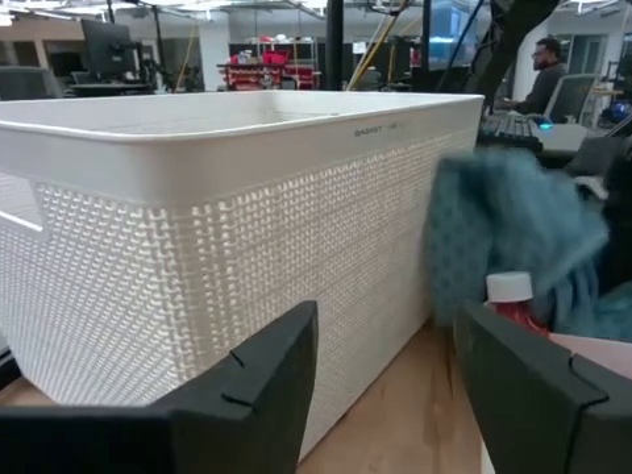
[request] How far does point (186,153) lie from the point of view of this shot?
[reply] 0.16 m
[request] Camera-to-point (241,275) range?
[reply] 0.19 m
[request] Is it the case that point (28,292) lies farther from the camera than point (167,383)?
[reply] Yes
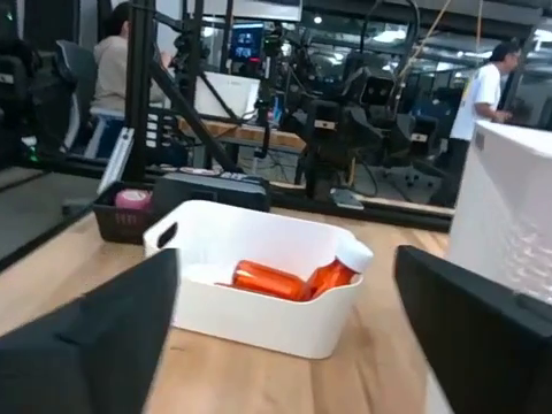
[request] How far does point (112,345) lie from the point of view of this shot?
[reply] 0.07 m
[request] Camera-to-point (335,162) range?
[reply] 0.71 m
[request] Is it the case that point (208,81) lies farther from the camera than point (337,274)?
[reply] Yes
